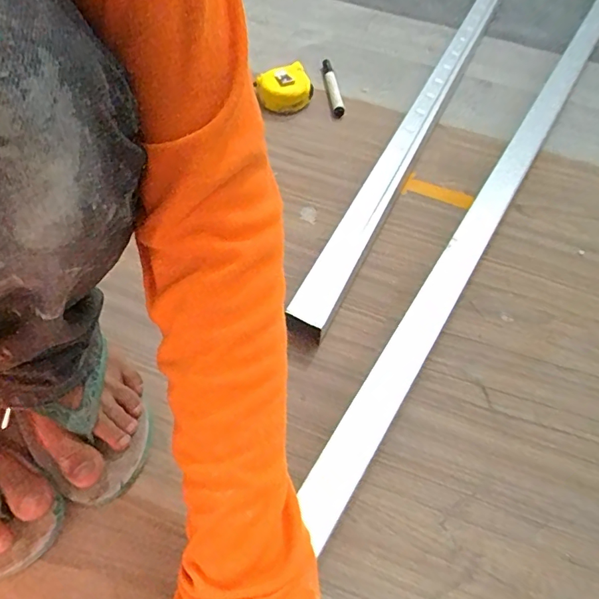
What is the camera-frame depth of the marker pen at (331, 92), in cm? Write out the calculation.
Edges: (324, 59), (340, 118)
Real size parallel to the image plane ≈ 10.3 cm
Apparent size = √((340 − 324)² + (118 − 59)²) = 61 px
Focal length ≈ 490 px
Distance = focal length × real size / apparent size = 490 × 10.3 / 61 = 82.7 cm
